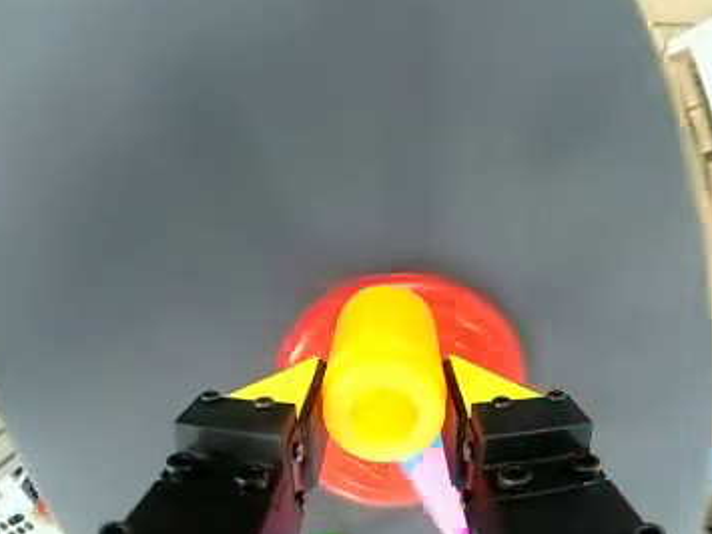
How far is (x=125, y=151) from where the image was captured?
253 mm

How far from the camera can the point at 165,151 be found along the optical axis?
0.257 m

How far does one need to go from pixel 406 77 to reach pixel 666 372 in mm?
363

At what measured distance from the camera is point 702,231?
0.317 meters

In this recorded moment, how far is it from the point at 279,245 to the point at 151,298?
0.097m

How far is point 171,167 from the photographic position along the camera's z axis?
259mm

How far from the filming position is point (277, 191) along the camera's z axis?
0.269m

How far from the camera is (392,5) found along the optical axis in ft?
0.873

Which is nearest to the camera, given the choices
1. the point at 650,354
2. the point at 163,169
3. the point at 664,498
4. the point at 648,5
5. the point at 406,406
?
the point at 406,406

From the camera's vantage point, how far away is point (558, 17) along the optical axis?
0.926 ft

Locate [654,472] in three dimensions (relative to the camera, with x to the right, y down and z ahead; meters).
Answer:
(0.309, 0.238, 0.334)

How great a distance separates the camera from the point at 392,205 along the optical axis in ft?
0.915

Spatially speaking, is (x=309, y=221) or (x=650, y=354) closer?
(x=309, y=221)

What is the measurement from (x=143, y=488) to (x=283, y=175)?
0.268 m

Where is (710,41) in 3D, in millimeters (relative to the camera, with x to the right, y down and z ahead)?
(1253, -761, 942)

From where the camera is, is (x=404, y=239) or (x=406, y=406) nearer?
(x=406, y=406)

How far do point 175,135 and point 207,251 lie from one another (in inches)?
3.18

